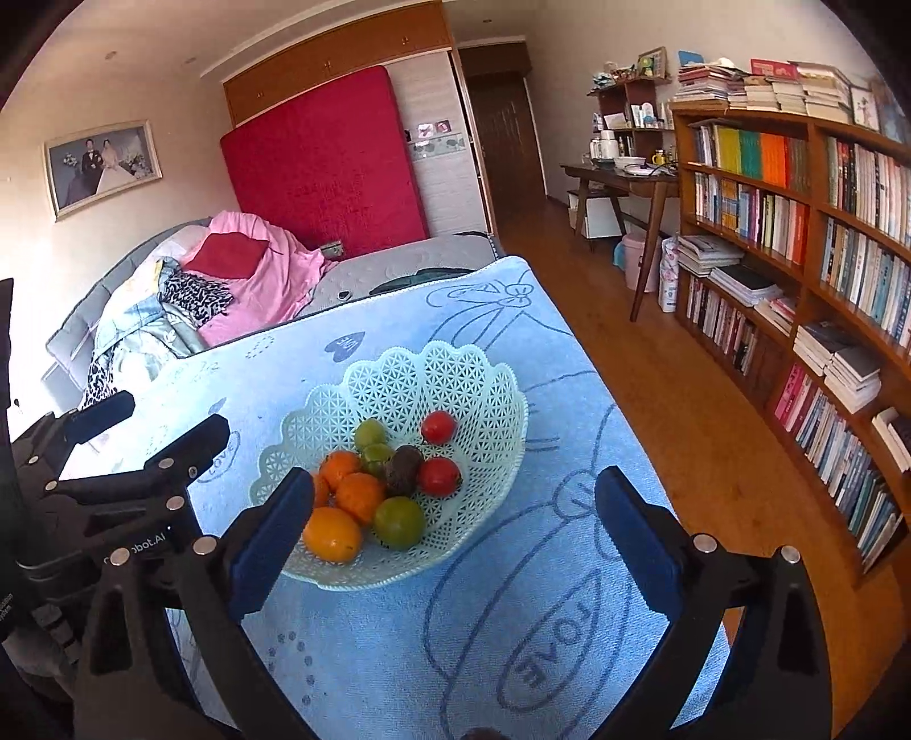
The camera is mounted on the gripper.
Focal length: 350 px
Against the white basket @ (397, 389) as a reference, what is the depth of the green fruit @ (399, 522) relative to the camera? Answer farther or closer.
closer
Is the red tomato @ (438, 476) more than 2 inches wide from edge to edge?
nope
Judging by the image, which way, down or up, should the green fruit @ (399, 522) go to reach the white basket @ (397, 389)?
up
